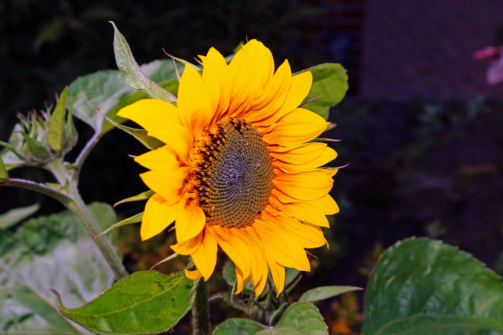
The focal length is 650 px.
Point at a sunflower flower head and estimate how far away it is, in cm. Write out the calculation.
Location: (238, 166)
Opposite edges: (216, 50), (260, 293)
Size in the image = √((260 − 216)² + (293 − 50)²) = 247 px
Physical size ≈ 15.0 cm
Depth = focal length × physical size / size in the image = 650 × 15.0 / 247 = 39.5 cm
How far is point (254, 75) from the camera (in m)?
0.384
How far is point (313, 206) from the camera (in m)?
0.406
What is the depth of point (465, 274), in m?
0.545
